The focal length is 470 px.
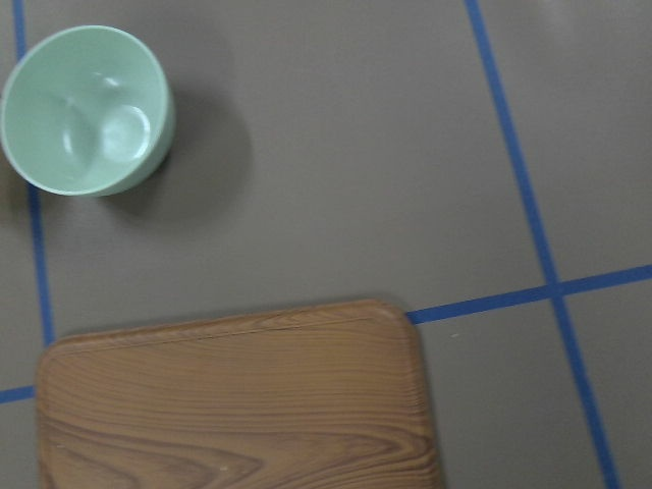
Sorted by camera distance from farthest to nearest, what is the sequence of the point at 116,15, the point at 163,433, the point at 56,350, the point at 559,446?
the point at 116,15 > the point at 56,350 > the point at 163,433 > the point at 559,446

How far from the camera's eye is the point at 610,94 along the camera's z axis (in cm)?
36.9

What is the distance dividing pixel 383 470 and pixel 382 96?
0.291m

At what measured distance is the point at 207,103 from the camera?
16.20 inches

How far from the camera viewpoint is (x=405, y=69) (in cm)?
39.4

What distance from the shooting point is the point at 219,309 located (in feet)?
1.249

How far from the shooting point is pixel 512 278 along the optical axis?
356mm

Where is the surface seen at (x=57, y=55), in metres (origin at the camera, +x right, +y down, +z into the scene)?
(-0.212, -0.151, 0.371)

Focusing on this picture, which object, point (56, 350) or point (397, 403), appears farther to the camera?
point (56, 350)

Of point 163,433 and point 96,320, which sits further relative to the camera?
point 96,320

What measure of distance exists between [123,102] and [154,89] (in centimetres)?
4.3

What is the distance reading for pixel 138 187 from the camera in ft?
1.331

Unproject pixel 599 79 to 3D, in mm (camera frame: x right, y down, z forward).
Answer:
(215, -132, 372)

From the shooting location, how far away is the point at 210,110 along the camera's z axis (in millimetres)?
410

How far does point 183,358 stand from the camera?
1.207 ft

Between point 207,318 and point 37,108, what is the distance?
21.7 centimetres

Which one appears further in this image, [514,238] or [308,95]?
[308,95]

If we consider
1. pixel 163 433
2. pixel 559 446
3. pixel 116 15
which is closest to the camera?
pixel 559 446

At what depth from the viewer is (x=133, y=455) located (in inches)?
14.11

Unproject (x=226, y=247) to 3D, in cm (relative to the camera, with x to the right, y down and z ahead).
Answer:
(-8.2, 0.0, 38.9)

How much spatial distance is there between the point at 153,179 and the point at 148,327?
0.410ft

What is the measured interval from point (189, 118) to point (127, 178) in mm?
88
